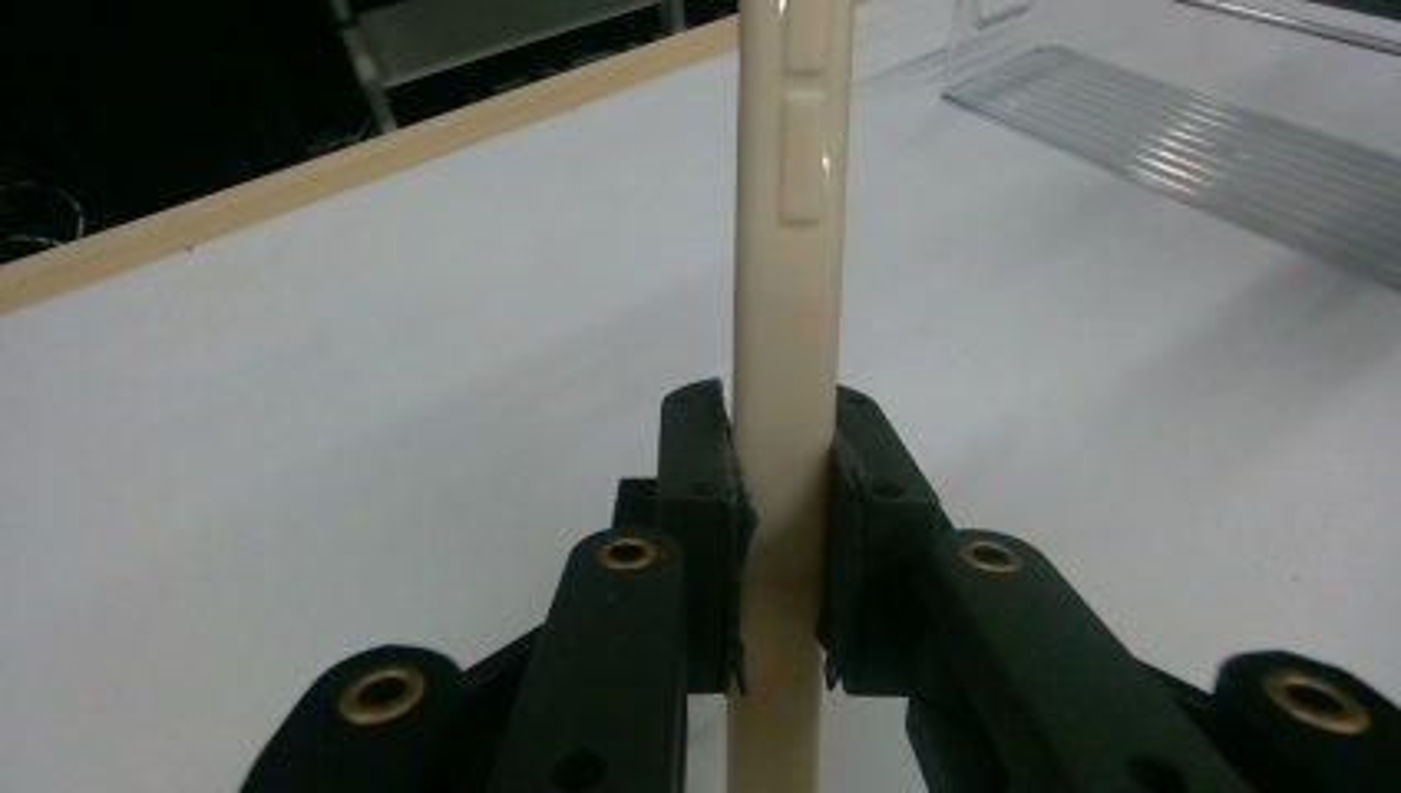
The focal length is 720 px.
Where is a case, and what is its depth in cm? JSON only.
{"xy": [794, 312], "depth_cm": 8.4}
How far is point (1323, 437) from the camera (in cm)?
21.4
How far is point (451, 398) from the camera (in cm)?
25.3
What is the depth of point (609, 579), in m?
0.069
